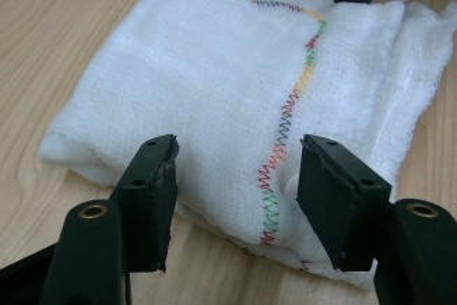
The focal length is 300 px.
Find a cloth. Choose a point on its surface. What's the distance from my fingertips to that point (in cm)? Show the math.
Where the fingertips would meet: pixel (231, 154), depth ≈ 10.8 cm
Cloth: pixel (239, 74), depth ≈ 10.9 cm
Ahead = object depth - fingertip depth = 10.9 - 10.8 = 0.1 cm
Right of the fingertips ≈ 0.3 cm
Down from the fingertips ≈ -2.9 cm
Straight-line distance = √(ahead² + right² + down²) = √(0.1² + 0.3² + (-2.9)²) = 2.9 cm
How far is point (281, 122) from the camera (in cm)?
10.2
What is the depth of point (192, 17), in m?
0.120
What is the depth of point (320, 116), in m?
0.103
